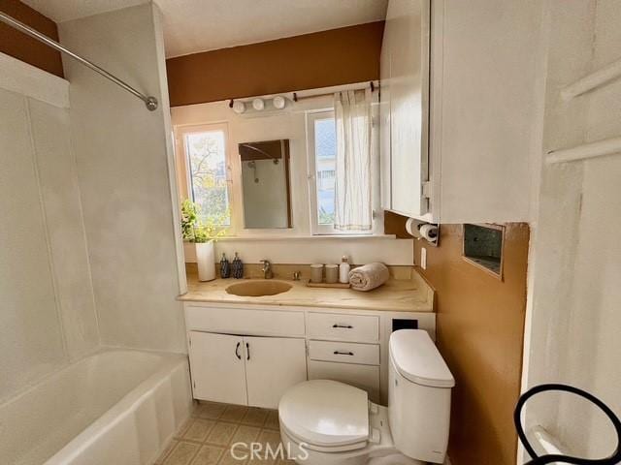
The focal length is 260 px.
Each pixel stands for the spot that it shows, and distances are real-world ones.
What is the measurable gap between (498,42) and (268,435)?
80.9 inches

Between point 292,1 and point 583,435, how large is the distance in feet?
6.70

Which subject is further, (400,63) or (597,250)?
(400,63)

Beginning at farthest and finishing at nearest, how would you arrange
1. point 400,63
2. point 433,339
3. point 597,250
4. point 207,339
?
point 207,339 → point 433,339 → point 400,63 → point 597,250

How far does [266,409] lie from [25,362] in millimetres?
1394

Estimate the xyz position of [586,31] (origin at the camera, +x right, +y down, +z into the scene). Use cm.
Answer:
(51, -37, 49)

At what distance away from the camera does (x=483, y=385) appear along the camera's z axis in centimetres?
91

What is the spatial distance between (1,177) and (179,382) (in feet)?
4.77

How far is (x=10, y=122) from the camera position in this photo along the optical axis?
139 cm

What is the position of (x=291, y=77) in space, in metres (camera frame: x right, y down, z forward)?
(-0.13, -1.06, 1.82)

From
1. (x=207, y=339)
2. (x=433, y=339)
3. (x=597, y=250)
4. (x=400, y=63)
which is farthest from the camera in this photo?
(x=207, y=339)

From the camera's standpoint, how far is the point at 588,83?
45cm

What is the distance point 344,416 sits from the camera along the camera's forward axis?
1209 mm

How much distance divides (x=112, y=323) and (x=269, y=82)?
78.4 inches

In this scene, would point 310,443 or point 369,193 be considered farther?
point 369,193

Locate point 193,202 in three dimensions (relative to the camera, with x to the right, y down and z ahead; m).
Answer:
(-0.93, -0.24, 2.11)

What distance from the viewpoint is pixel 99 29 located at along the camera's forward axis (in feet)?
5.22

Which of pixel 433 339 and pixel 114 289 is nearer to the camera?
pixel 433 339

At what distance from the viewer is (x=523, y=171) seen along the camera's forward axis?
0.65 m

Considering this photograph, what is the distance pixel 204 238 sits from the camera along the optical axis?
1.99 meters

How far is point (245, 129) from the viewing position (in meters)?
1.97

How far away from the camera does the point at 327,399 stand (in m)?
1.30

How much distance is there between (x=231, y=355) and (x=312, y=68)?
6.35ft
